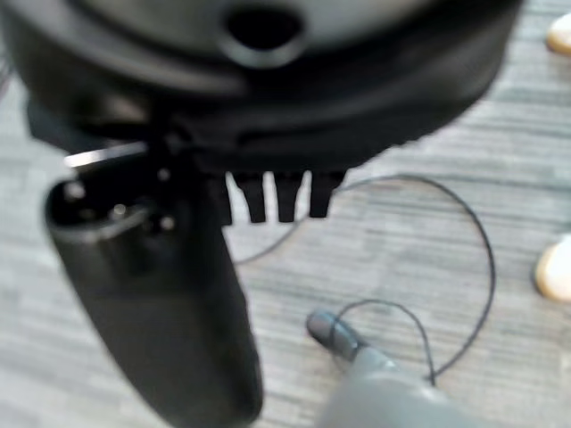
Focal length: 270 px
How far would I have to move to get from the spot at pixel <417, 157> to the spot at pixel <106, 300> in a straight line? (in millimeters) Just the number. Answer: 671
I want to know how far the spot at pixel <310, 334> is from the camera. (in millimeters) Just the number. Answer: 601
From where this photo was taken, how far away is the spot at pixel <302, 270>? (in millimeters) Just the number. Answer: 629
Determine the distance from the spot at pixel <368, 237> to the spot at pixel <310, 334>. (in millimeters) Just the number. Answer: 254
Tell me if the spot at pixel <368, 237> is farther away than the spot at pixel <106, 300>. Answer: Yes
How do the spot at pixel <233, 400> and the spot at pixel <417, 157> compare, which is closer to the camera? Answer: spot at pixel <233, 400>
